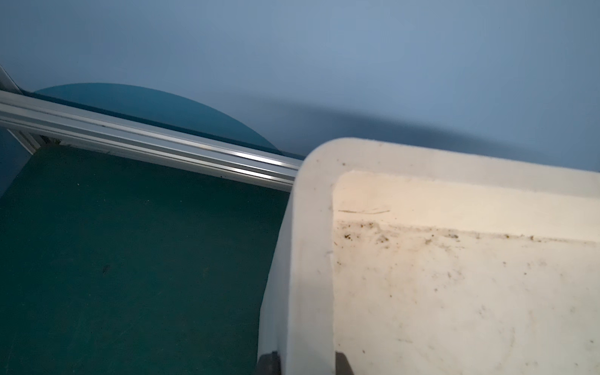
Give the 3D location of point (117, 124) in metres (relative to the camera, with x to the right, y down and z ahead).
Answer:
(-0.239, -0.076, 0.344)

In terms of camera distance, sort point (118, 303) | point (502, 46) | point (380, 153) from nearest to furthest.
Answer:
point (380, 153) → point (502, 46) → point (118, 303)

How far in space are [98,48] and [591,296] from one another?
1.535 ft

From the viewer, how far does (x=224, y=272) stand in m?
0.335

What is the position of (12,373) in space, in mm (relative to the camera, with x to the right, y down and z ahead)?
(-294, 177, 246)

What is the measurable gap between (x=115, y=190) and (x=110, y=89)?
0.417 feet

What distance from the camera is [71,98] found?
0.360 metres

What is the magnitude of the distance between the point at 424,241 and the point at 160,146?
33.7cm

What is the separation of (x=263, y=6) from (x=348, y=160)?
0.666 feet

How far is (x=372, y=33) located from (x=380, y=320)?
23.5 cm

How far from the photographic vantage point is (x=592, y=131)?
1.001 feet

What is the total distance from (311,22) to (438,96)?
161 millimetres

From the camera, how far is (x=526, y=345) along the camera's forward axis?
0.120 meters

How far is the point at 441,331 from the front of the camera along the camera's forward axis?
0.393 feet

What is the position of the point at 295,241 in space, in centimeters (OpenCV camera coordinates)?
(-0.2, 1.9, 9.0)

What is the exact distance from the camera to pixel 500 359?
0.382 ft

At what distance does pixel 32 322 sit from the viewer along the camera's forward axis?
0.271m

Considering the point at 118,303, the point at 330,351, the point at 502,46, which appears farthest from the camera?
the point at 118,303

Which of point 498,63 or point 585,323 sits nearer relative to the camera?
point 585,323

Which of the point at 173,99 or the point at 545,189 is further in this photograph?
the point at 173,99

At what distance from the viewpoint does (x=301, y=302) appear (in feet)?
0.268

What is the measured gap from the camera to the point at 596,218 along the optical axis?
0.423 ft

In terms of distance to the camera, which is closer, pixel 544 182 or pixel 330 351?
pixel 330 351
